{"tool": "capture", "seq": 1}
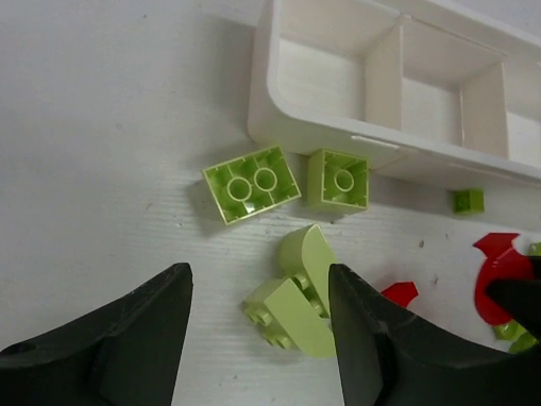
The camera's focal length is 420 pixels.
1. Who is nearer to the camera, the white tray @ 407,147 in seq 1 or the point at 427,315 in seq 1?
The white tray @ 407,147 in seq 1.
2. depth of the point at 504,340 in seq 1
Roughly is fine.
290 millimeters.
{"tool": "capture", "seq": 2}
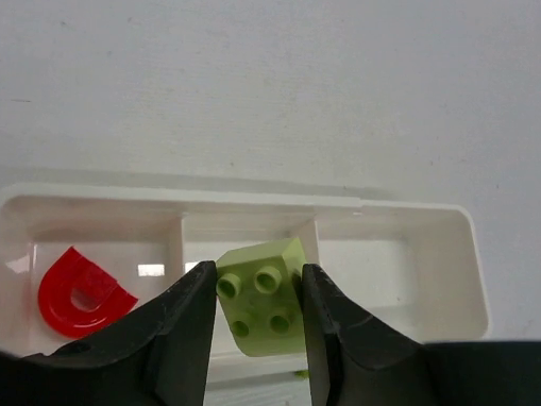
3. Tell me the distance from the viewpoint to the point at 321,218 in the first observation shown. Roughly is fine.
258 millimeters.
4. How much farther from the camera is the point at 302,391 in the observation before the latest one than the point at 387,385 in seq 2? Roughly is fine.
185 millimeters.
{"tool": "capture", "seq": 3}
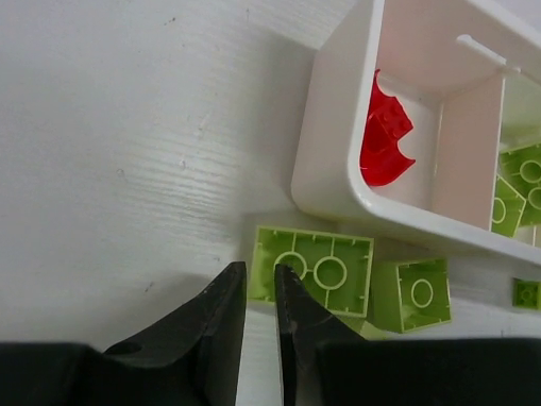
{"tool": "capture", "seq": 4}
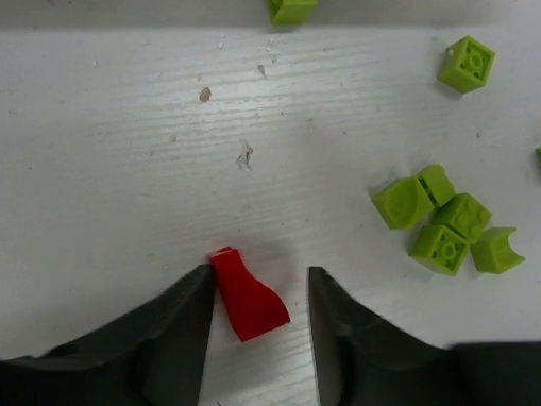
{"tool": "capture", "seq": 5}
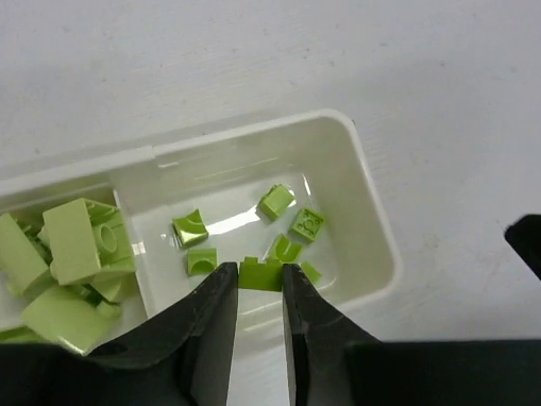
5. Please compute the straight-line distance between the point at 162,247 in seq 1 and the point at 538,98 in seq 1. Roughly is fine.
312 millimeters.
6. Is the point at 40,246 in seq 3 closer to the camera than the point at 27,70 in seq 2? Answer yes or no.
Yes.
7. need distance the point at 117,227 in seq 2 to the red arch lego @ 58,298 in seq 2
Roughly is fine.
50 millimeters.
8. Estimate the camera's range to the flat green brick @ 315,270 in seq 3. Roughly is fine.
160 millimeters.
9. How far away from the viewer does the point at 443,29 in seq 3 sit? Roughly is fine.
178 millimeters.
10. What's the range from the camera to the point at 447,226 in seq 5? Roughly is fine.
274 millimeters.
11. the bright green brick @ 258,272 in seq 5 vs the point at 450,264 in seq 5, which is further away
The point at 450,264 in seq 5.
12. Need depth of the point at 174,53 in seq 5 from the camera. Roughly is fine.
270 millimeters.
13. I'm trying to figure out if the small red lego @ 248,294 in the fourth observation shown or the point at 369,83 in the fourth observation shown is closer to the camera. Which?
The small red lego @ 248,294 in the fourth observation shown.
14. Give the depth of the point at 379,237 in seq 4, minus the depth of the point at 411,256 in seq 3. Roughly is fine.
-38 millimeters.
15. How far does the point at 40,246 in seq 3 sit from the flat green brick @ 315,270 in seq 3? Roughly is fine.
100 millimeters.
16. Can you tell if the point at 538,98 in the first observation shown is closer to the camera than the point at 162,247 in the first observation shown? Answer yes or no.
No.
